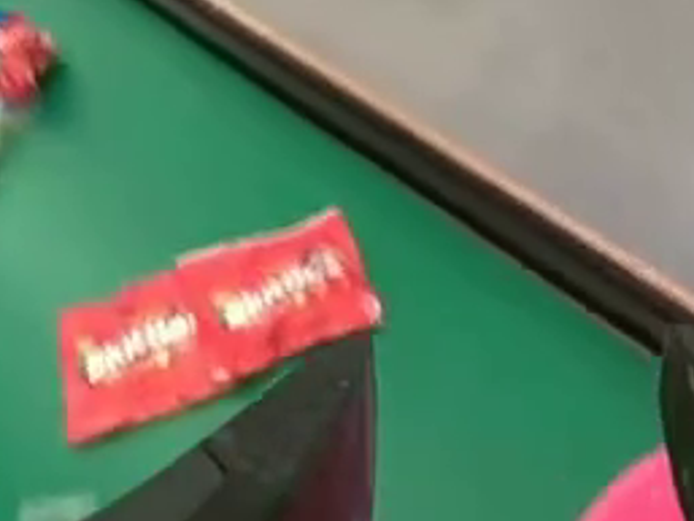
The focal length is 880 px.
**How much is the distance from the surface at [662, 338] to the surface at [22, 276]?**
~314 mm

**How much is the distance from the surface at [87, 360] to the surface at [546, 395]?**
~210 mm

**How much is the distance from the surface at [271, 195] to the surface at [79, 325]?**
~112 mm

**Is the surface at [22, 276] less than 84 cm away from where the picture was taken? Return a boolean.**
True

